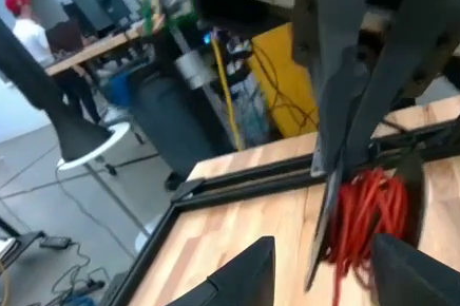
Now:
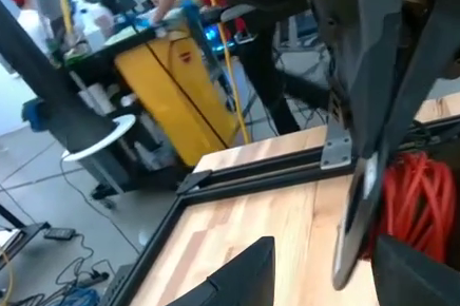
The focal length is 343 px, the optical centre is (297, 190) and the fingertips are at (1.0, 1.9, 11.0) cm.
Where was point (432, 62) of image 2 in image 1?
[388, 85]
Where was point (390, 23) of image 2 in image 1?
[348, 55]
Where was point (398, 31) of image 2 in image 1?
[355, 62]
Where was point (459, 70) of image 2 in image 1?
[419, 90]
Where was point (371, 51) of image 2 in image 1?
[331, 80]
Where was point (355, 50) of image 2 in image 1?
[320, 76]
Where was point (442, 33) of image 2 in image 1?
[396, 61]
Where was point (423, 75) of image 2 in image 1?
[379, 99]
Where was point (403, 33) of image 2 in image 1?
[363, 58]
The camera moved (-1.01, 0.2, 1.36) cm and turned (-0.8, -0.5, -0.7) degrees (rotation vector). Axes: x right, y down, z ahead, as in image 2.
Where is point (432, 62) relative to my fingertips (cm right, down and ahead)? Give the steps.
Match in image 1: (388, 85)
Lens distortion: small
Corrected for the turn = (388, 85) rotated by (0.8, 0.5, 0.7) degrees = (393, 81)
Disparity in x = 393 - 432 = -39 px
Pixels from centre = 393 - 297 = 96 px
Depth = (focal length * move right - pixels from centre * move ahead) / disparity = (343 * (-1.01) - 96 * 1.36) / (-39) = (-346.43 - 130.56) / (-39) = -476.99 / (-39) = 12.2 cm
Right of the camera = (x - centre x) * depth / focal length = (432 - 297) * 12.2 / 343 = 4.8 cm
Down from the camera = (y - centre y) * depth / focal length = (62 - 190) * 12.2 / 343 = -4.6 cm
From the fingertips = (right, down, depth) - fingertips = (4.8, -4.6, 12.2) - (1.0, 1.9, 11.0) = (3.8, -6.5, 1.2) cm
Between the fingers? no
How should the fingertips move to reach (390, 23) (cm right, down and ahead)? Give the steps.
Match in image 1: (348, 55)
Lens distortion: small
Corrected for the turn = (348, 55) rotated by (0.8, 0.5, 0.7) degrees = (353, 50)
Disparity in x = 353 - 390 = -37 px
Pixels from centre = 353 - 297 = 56 px
Depth = (focal length * move right - pixels from centre * move ahead) / disparity = (343 * (-1.01) - 56 * 1.36) / (-37) = (-346.43 - 76.16) / (-37) = -422.59 / (-37) = 11.4 cm
Right of the camera = (x - centre x) * depth / focal length = (390 - 297) * 11.4 / 343 = 3.1 cm
Down from the camera = (y - centre y) * depth / focal length = (23 - 190) * 11.4 / 343 = -5.6 cm
From the fingertips = (right, down, depth) - fingertips = (3.1, -5.6, 11.4) - (1.0, 1.9, 11.0) = (2.1, -7.5, 0.4) cm
Between the fingers? no
